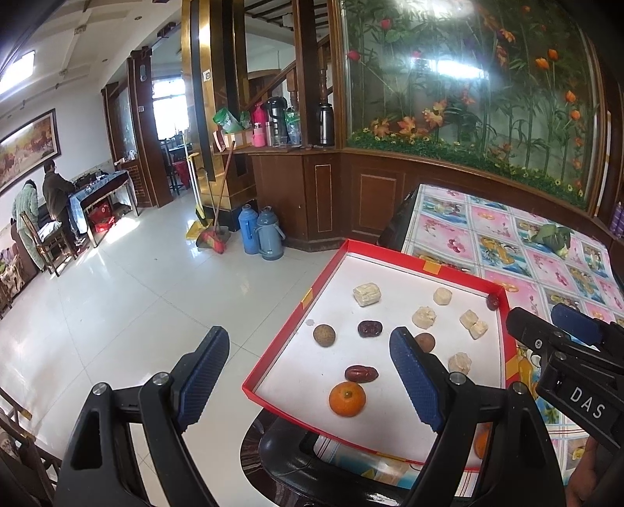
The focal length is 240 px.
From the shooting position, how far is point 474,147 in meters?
1.04

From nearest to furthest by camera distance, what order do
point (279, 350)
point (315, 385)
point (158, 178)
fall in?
1. point (315, 385)
2. point (279, 350)
3. point (158, 178)

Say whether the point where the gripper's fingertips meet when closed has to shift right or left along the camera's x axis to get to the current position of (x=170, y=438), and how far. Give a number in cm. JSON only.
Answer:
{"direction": "left", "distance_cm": 3.7}

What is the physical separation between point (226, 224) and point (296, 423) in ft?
6.83

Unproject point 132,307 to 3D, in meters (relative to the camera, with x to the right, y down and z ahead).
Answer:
(-1.280, 0.313, 1.370)

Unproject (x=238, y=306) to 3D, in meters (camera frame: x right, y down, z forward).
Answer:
(-0.425, 0.253, 1.381)

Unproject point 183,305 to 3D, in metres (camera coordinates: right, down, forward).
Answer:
(-0.821, 0.267, 1.395)

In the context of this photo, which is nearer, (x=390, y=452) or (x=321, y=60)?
(x=390, y=452)

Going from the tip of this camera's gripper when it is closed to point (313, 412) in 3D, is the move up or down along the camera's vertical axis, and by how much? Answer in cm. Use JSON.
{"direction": "down", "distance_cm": 9.8}

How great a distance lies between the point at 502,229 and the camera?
46.9 centimetres

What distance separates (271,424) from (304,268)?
4.756ft

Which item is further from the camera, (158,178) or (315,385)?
(158,178)

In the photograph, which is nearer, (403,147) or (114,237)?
(403,147)

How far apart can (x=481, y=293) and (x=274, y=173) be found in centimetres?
147.2

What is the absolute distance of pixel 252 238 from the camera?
1.70m

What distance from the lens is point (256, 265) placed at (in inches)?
66.59

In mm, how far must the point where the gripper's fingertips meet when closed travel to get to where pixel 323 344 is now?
117

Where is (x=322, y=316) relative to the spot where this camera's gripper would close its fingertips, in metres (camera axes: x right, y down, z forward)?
(0.015, 0.026, 0.146)

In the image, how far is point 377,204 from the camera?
147.3cm

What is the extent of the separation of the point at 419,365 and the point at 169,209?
3.45m

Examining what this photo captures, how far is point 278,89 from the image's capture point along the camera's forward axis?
157.5 centimetres

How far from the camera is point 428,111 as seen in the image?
1.03 m

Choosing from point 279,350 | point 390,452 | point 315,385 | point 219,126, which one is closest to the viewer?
point 390,452

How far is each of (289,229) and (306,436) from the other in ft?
5.33

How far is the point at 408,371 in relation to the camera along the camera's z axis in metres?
0.09

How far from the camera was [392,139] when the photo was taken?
4.050 ft

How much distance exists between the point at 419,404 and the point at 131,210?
424.5 cm
